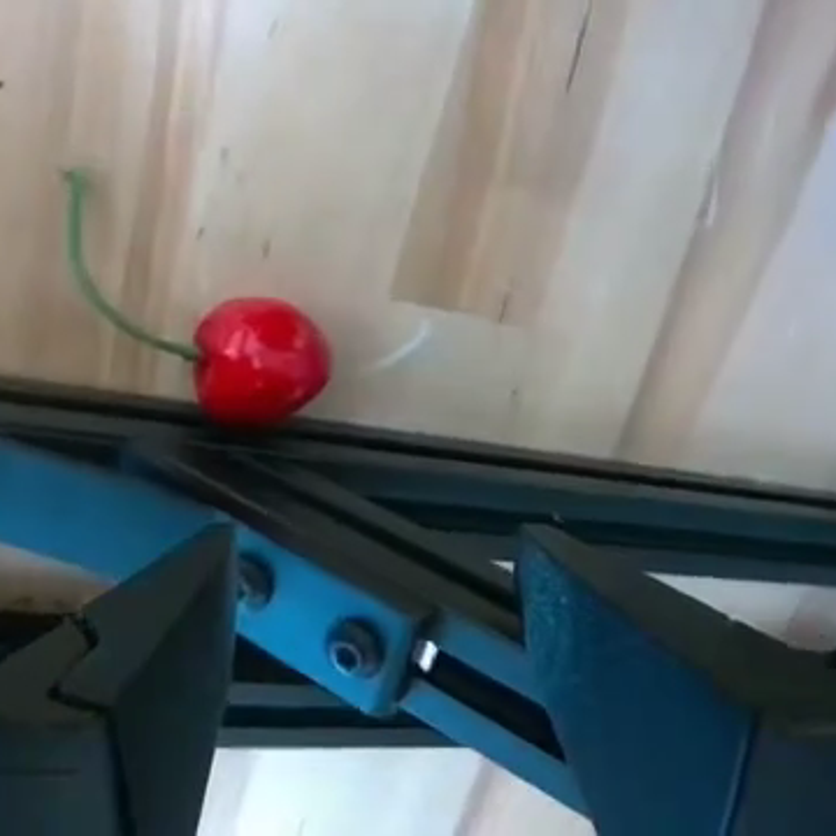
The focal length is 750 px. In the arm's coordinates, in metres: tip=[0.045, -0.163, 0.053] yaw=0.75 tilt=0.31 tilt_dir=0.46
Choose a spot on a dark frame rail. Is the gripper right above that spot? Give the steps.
Dark frame rail: at (26, 474)
Going straight down, the gripper lands at: (277, 403)
Error right in the image ~ -0.052 m
Error up in the image ~ -0.008 m
Image right, in the arm's axes = (cos(yaw), sin(yaw)) = (cos(0.75), sin(0.75)) = (0.732, 0.682)
Image up, in the arm's axes = (-sin(yaw), cos(yaw)) = (-0.682, 0.732)
Move = error right * image right + error up * image up = -0.052 * (0.732, 0.682) + (-0.008) * (-0.682, 0.732) = (-0.033, -0.041) m
Target = tip + move = (0.045, -0.163) + (-0.033, -0.041) = (0.012, -0.204) m
Length of the move = sqrt((-0.033)**2 + (-0.041)**2) = 0.053 m
Lined up (within 0.02 m)? 0.053 >= 0.02, so no
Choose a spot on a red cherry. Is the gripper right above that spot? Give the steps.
Red cherry: at (261, 361)
Going straight down, the gripper lands at: (277, 403)
Error right in the image ~ -0.003 m
Error up in the image ~ 0.010 m
Image right, in the arm's axes = (cos(yaw), sin(yaw)) = (cos(0.75), sin(0.75)) = (0.732, 0.682)
Image up, in the arm's axes = (-sin(yaw), cos(yaw)) = (-0.682, 0.732)
Move = error right * image right + error up * image up = -0.003 * (0.732, 0.682) + 0.010 * (-0.682, 0.732) = (-0.009, 0.005) m
Target = tip + move = (0.045, -0.163) + (-0.009, 0.005) = (0.036, -0.158) m
Length of the move = sqrt((-0.009)**2 + 0.005**2) = 0.010 m
Lined up (within 0.02 m)? 0.010 < 0.02, so yes
